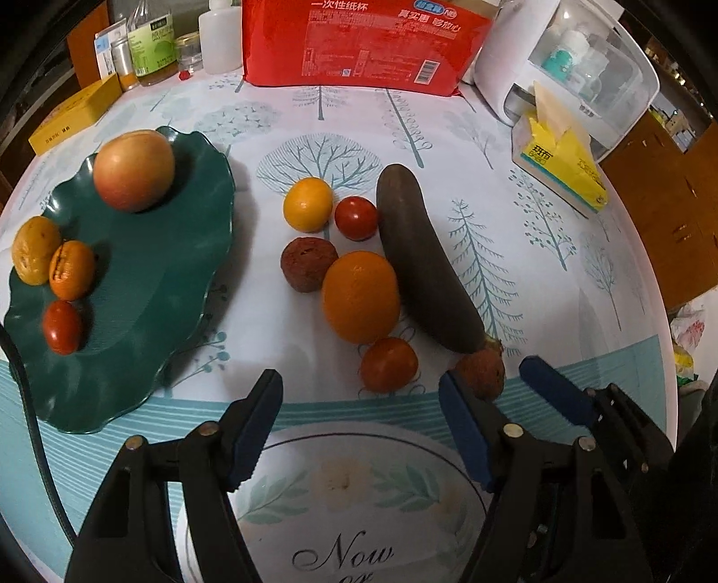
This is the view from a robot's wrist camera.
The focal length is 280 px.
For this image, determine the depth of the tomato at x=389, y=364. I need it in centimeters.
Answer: About 13.1 cm.
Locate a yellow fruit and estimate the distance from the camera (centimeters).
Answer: x=308, y=204, 15.3 cm
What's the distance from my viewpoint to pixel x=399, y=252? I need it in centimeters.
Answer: Around 15.2 cm.
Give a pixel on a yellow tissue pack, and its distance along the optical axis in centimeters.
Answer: x=560, y=165, 22.6 cm
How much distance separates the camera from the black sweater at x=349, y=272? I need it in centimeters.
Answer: No black sweater in view, so I can't say.
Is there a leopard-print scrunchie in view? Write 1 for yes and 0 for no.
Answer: 0
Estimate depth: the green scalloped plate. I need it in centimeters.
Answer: Somewhere near 13.7 cm.
